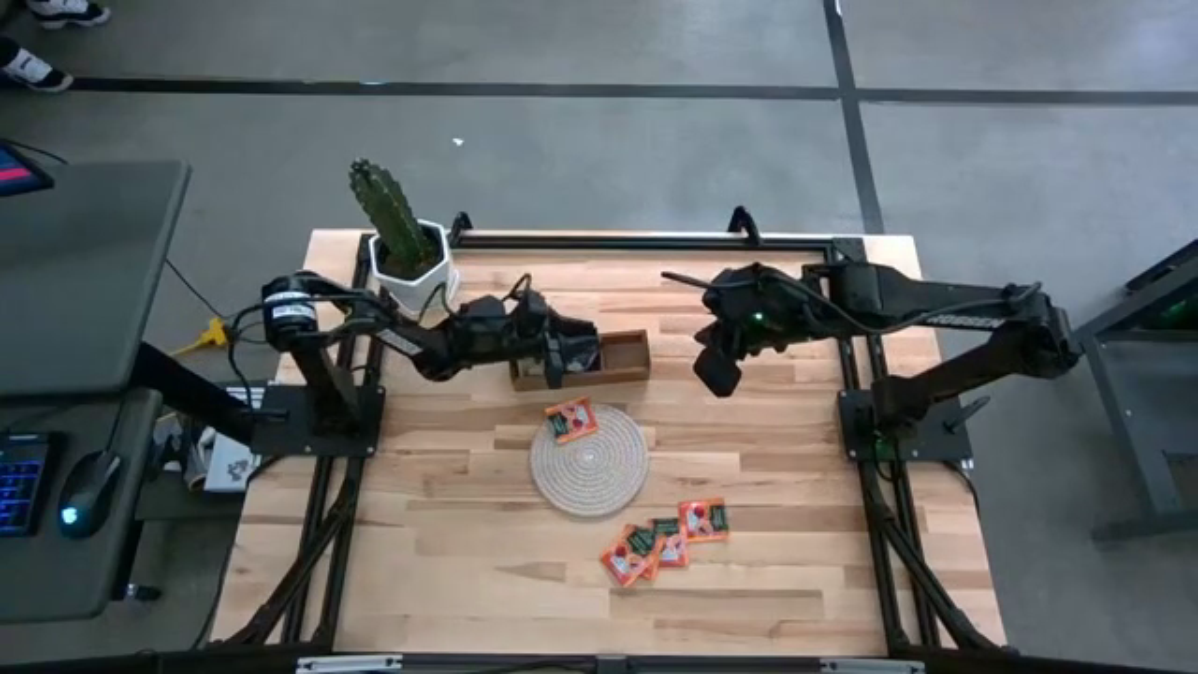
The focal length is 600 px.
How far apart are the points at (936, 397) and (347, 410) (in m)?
0.873
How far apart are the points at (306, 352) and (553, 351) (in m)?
0.337
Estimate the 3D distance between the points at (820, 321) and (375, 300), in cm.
53.6
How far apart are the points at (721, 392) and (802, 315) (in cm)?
14.8
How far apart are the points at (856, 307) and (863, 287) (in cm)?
2.6
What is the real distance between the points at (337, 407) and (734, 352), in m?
0.591
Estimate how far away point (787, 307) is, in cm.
64.4
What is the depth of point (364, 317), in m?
0.736
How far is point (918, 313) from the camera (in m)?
0.629
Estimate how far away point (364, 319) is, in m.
0.734
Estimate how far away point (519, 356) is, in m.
0.944
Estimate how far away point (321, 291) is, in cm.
75.2
